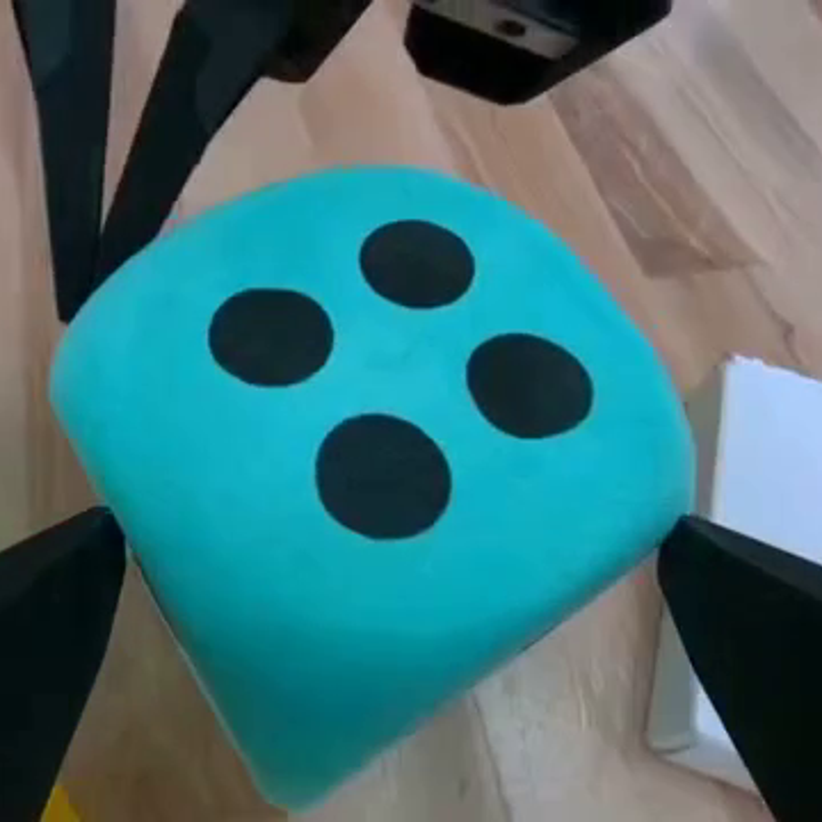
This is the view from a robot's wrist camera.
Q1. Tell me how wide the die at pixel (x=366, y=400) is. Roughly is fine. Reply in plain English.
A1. That'd be about 77 millimetres.

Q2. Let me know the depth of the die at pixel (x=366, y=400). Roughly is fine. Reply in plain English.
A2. The depth is 96 millimetres.

